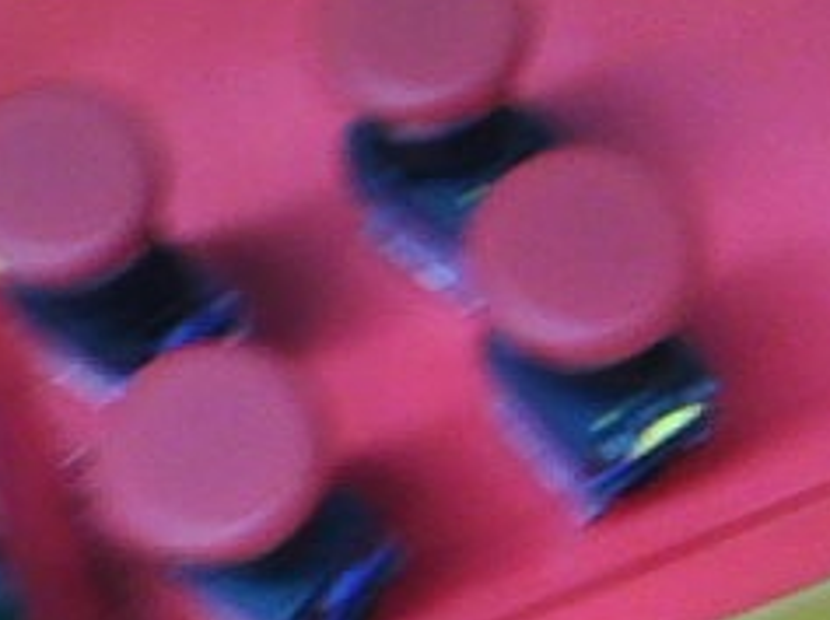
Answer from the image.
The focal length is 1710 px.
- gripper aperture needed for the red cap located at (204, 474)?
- 3.6 cm.
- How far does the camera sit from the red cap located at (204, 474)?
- 26.6 cm.
